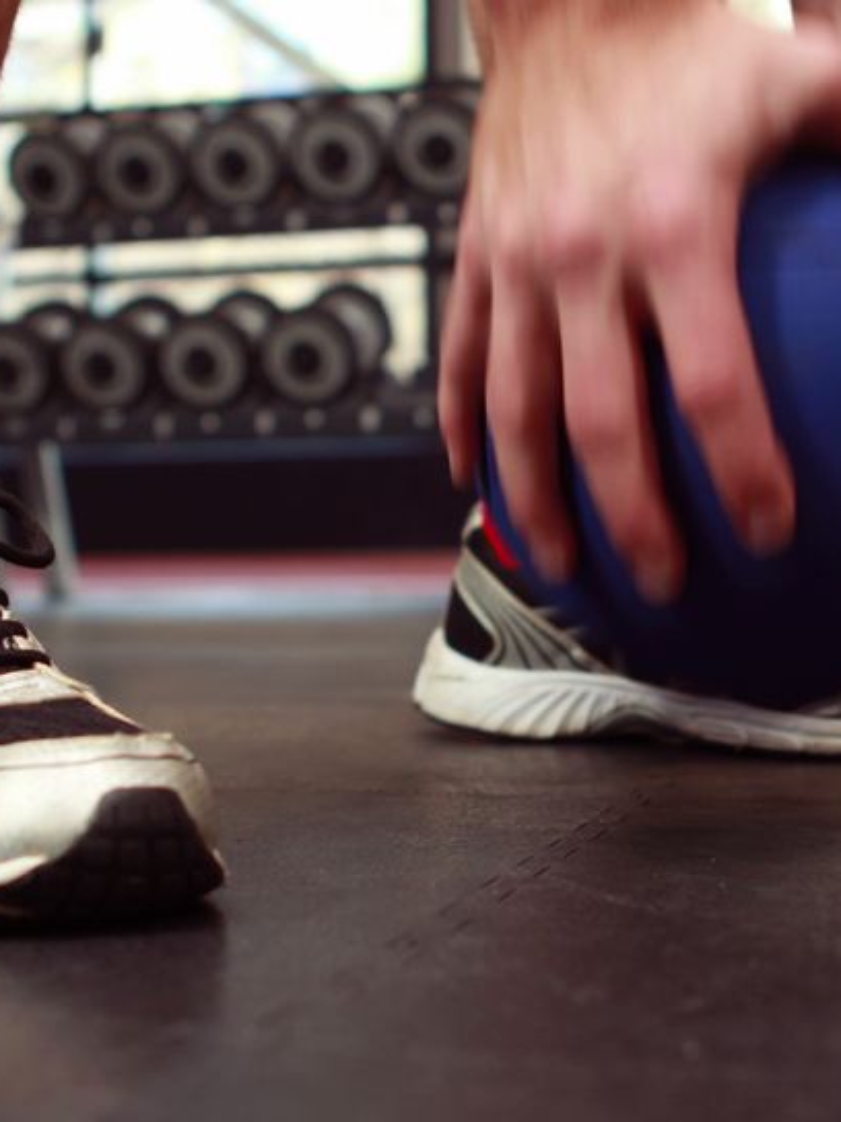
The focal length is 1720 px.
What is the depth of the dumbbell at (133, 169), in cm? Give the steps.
Opposite edges: (138, 124), (138, 215)
Real span ≈ 19.3 cm
Span in the image = 215 - 124 = 91 px
Distance from the camera = focal length * real span / span in the image = 1720 * 19.3 / 91 = 364.8 cm
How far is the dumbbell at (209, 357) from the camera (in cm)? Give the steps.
Opposite edges: (166, 393), (273, 306)
Real span ≈ 29.0 cm
Span in the image = sqrt((273 - 166)^2 + (393 - 306)^2) = 138 px
Distance from the camera = focal length * real span / span in the image = 1720 * 29.0 / 138 = 361.4 cm
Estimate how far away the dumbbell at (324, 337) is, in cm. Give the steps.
Opposite edges: (259, 345), (391, 345)
Real span ≈ 27.2 cm
Span in the image = 391 - 259 = 132 px
Distance from the camera = focal length * real span / span in the image = 1720 * 27.2 / 132 = 354.4 cm
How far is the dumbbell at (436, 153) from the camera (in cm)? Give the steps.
Opposite edges: (435, 94), (435, 199)
Real span ≈ 21.7 cm
Span in the image = 199 - 94 = 105 px
Distance from the camera = focal length * real span / span in the image = 1720 * 21.7 / 105 = 355.5 cm
